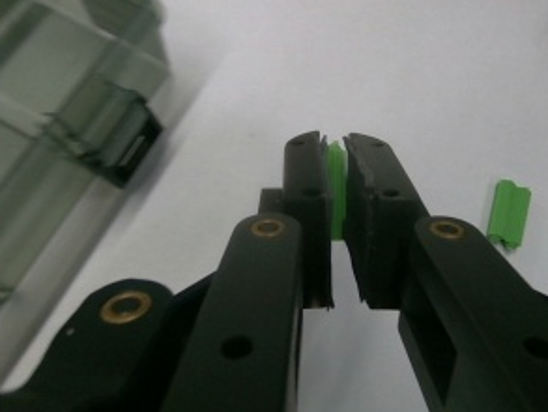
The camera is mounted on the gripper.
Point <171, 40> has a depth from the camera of 16.5 cm.
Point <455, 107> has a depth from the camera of 16.6 cm.
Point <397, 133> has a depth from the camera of 16.1 cm.
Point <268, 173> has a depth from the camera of 15.4 cm.
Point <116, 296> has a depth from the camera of 6.7 cm.
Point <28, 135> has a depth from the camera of 15.1 cm.
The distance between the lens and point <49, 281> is 14.0 cm.
